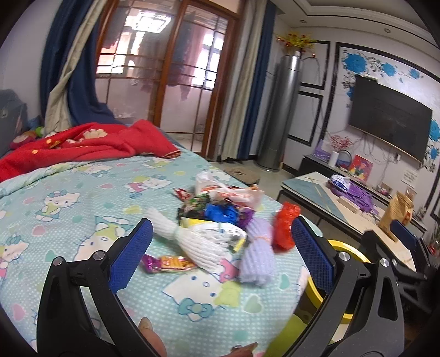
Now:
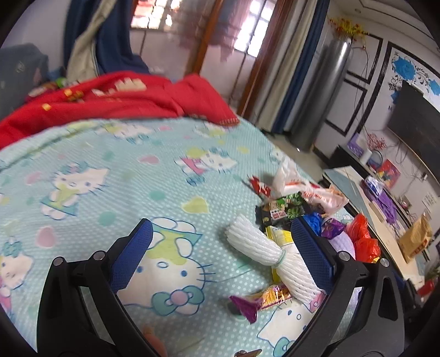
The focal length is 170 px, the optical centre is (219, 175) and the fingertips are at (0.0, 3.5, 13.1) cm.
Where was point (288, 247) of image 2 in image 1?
[191, 228]
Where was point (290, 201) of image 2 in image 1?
[200, 199]
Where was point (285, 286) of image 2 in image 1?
[188, 256]
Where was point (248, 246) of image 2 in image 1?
[154, 226]
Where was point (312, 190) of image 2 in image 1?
[229, 191]
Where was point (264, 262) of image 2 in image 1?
[166, 236]
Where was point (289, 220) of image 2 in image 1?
[197, 212]
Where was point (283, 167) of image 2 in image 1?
[199, 176]
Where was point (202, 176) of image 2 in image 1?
[141, 193]
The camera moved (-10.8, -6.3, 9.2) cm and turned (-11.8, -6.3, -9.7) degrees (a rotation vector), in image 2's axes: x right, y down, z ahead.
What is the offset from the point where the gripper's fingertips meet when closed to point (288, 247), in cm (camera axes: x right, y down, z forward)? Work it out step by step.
Same point in image 1: (191, 228)
Lens distortion: too large to triangulate
Depth ≈ 17.7 cm
Right of the camera ≈ 8.1 cm
Down from the camera ≈ 8.6 cm
From the fingertips = (right, down, depth) − fingertips = (8.1, 8.6, 17.7) − (0.0, 3.5, 13.1) = (8.1, 5.1, 4.6) cm
If I closed now, would that point be between the fingertips? no
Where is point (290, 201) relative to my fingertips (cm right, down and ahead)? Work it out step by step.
Same point in image 1: (200, 199)
Lens distortion: too large to triangulate
Depth ≈ 22.9 cm
Right of the camera ≈ 10.2 cm
Down from the camera ≈ 3.9 cm
From the fingertips = (right, down, depth) − fingertips = (10.2, 3.9, 22.9) − (0.0, 3.5, 13.1) = (10.2, 0.4, 9.8) cm
If I closed now, would that point be between the fingertips? no
